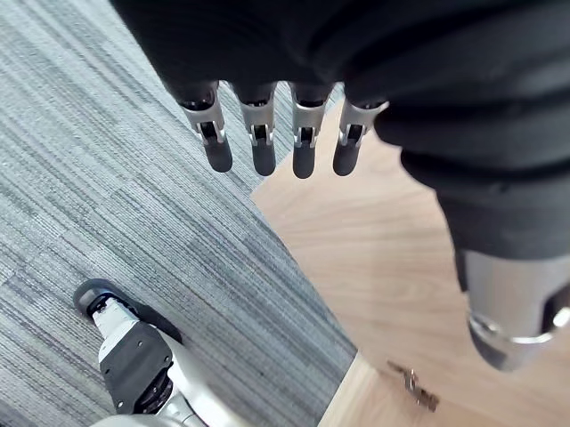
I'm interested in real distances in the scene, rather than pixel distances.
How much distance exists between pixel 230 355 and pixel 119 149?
0.425m

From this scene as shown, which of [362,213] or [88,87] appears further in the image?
[88,87]

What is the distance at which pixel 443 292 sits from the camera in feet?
0.891

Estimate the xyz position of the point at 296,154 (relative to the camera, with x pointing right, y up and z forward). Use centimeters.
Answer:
(0.2, 4.0, 16.0)

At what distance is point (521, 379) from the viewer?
0.859 ft

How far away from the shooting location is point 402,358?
43.2 centimetres

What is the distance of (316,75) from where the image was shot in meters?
0.059

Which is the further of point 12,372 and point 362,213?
point 12,372

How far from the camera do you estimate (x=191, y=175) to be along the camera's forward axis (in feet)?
1.735

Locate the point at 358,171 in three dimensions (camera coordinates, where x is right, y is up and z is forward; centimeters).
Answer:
(6.2, 4.8, 25.6)

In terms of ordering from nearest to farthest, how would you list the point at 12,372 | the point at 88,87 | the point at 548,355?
the point at 548,355 → the point at 12,372 → the point at 88,87

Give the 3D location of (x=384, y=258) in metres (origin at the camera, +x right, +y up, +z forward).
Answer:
(0.105, -0.043, 0.309)

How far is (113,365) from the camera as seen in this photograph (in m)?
0.282

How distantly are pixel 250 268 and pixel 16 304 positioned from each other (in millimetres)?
358

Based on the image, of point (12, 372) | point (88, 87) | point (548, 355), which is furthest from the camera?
point (88, 87)

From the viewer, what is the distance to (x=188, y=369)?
0.845 feet

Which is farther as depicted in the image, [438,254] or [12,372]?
[12,372]

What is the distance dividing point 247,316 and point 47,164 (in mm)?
427

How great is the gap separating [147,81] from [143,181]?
0.201m

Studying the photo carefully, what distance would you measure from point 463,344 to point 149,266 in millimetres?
476

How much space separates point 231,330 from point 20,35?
0.635 metres

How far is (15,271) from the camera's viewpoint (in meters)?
0.402

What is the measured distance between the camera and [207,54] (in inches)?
2.39
